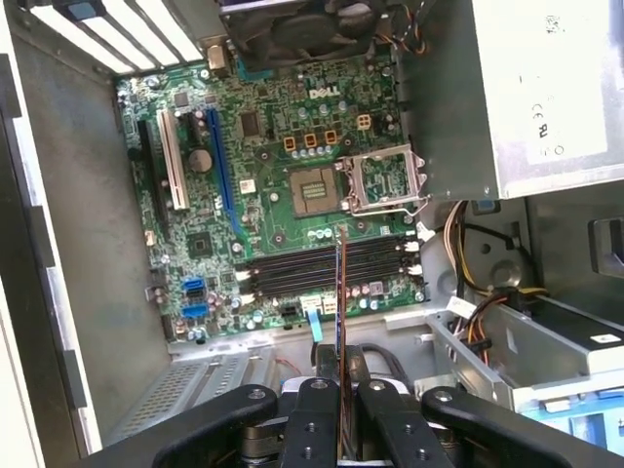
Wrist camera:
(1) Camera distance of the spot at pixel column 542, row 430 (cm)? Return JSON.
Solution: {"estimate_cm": 8.8}
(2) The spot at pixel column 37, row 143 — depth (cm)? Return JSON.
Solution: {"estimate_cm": 23.4}
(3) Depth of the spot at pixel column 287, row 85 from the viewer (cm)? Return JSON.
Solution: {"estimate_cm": 33.8}
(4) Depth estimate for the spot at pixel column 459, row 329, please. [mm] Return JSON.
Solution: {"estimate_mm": 350}
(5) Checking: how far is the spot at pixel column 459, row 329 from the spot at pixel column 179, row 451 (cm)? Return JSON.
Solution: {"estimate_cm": 31.5}
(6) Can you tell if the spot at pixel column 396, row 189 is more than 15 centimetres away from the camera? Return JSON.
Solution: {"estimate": true}
